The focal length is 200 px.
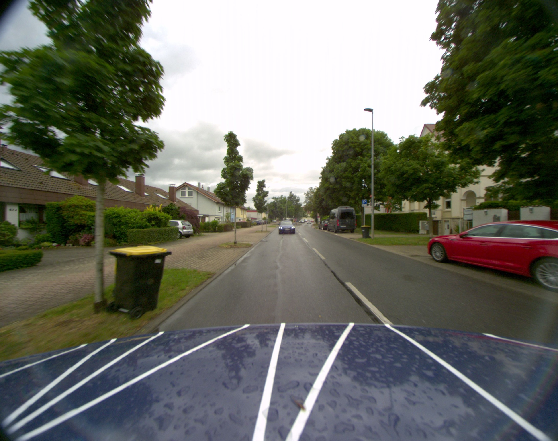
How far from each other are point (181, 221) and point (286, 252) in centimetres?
1177

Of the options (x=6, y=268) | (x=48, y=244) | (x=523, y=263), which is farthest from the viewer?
(x=48, y=244)

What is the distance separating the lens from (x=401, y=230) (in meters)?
22.8

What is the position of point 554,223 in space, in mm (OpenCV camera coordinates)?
(14280, 136, 10193)

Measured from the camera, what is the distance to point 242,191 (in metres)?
11.7

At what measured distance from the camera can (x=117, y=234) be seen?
1130cm

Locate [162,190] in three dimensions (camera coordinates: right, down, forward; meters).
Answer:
(-17.13, -4.37, 30.27)

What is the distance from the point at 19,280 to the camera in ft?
17.6

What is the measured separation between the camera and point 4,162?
1212 centimetres

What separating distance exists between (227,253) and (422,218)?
19715 millimetres

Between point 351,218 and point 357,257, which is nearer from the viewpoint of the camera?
point 357,257

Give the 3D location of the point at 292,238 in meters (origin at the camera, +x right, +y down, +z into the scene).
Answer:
(1.11, 1.54, 17.38)

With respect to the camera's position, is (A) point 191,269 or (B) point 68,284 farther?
(A) point 191,269

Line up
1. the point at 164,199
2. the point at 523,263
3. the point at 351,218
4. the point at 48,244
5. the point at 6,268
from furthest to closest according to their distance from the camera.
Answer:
the point at 164,199 → the point at 351,218 → the point at 48,244 → the point at 6,268 → the point at 523,263

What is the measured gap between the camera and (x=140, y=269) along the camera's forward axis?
3.12 meters

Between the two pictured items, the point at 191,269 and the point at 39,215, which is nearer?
the point at 191,269

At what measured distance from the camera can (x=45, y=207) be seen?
1162cm

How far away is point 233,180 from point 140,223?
5.69m

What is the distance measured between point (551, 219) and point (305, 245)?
1299cm

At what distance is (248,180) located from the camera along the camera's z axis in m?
11.4

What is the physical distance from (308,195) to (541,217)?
2207 inches

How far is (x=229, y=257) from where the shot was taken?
8.92 m

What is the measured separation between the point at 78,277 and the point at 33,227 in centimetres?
910
